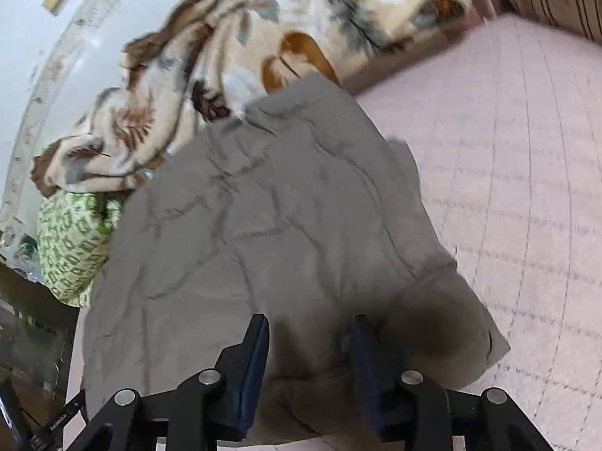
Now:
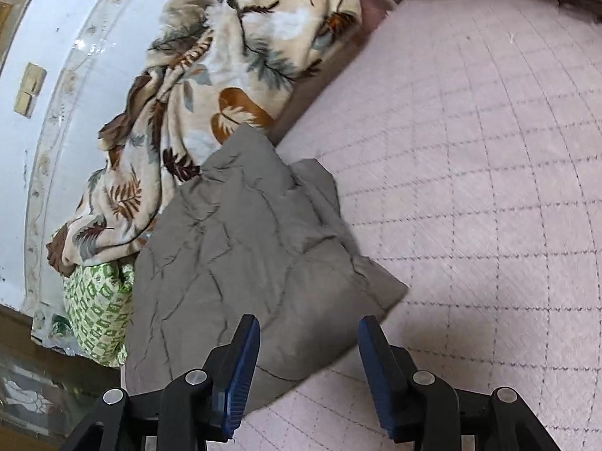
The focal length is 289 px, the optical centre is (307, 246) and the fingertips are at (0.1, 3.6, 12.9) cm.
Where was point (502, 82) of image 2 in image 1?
out of view
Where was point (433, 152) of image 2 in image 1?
[552, 190]
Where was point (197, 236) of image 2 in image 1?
[220, 194]
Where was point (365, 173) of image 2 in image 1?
[462, 183]
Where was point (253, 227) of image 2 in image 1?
[326, 207]
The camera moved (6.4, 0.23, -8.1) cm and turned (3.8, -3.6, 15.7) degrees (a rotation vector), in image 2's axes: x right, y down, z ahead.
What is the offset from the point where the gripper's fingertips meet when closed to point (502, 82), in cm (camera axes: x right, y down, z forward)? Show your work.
In image 1: out of view, so can't triangulate
Depth by eye ~ 18.8 cm
Right of the camera ~ 17.9 cm
Down from the camera ~ -15.1 cm
From the fingertips = (right, down, depth) - fingertips = (17.9, -15.1, 18.8) - (0.1, 3.6, 12.9) = (17.8, -18.7, 5.9) cm
Would the fingertips close on that exact spot? no
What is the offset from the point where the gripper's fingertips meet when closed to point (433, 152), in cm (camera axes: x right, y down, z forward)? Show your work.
In image 1: (552, 190)
Lens distortion: too large to triangulate
Depth by eye ~ 22.8 cm
Right of the camera ~ 11.1 cm
Down from the camera ~ -8.3 cm
From the fingertips = (right, down, depth) - fingertips = (11.1, -8.3, 22.8) - (0.1, 3.6, 12.9) = (11.0, -11.9, 9.9) cm
Would the fingertips close on that exact spot? no
